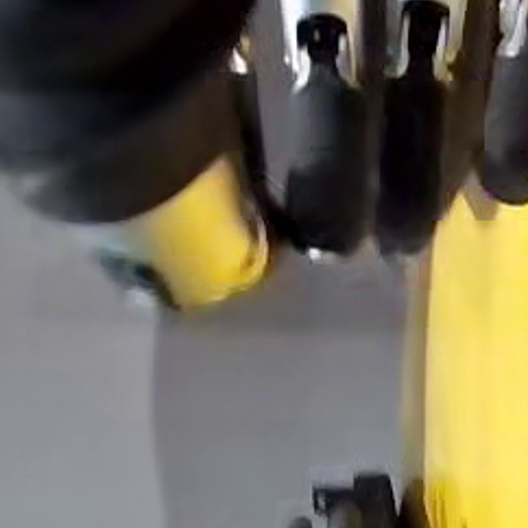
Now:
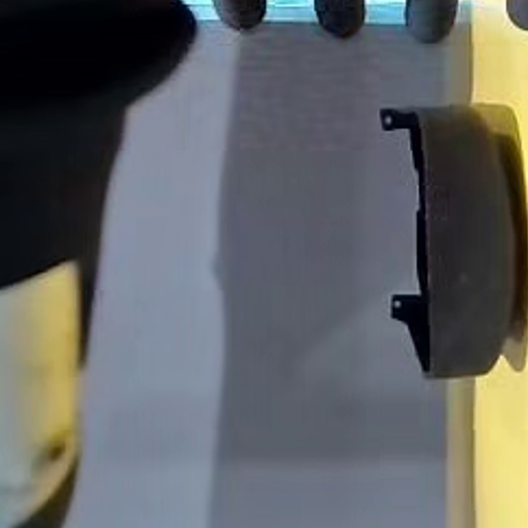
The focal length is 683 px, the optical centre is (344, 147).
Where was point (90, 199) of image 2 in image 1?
on the gripper
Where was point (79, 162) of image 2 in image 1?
on the gripper
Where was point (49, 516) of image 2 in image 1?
on the gripper
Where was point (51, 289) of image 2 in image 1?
on the gripper
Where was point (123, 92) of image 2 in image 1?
on the gripper
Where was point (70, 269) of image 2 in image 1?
on the gripper
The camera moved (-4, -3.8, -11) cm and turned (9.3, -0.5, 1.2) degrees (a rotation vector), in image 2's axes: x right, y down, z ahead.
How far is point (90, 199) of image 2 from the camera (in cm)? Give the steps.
In image 1: it moves with the camera, so can't triangulate
Estimated depth ≈ 6.8 cm
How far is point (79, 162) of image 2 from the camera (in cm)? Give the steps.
In image 1: it moves with the camera, so can't triangulate
Estimated depth ≈ 6.3 cm
